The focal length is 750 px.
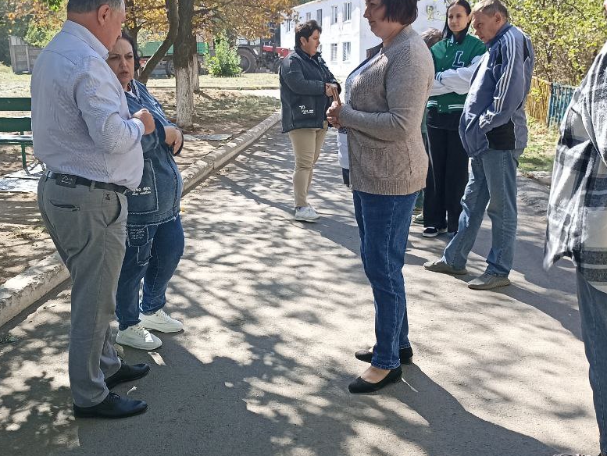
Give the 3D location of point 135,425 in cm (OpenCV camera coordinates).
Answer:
(-81, 95, 352)

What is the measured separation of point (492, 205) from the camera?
18.1ft

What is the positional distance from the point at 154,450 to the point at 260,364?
1.05 metres

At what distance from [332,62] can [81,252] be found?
50.5m

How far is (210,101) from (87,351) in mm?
20348

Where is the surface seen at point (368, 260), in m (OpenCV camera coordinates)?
(0.33, 0.17, 3.85)

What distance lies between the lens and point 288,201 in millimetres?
8968

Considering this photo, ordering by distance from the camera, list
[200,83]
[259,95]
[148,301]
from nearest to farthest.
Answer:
1. [148,301]
2. [259,95]
3. [200,83]

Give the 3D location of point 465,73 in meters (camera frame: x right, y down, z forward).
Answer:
(1.32, -1.27, 6.30)

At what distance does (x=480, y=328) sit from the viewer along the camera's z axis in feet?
15.7

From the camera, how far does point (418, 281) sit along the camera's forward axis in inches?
225

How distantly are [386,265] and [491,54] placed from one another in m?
2.28

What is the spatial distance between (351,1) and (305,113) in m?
43.2

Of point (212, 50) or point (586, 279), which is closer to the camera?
point (586, 279)

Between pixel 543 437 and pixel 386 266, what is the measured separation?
1.08 m

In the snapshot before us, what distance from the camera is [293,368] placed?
419 centimetres

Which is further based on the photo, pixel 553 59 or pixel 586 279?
pixel 553 59

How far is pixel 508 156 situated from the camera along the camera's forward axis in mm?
5375

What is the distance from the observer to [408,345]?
4.24 meters

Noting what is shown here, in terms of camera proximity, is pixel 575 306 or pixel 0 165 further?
pixel 0 165

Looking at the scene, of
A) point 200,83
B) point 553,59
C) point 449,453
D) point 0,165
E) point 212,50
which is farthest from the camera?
point 212,50

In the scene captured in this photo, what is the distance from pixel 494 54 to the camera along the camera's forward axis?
17.5ft

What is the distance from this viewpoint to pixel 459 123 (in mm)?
5905
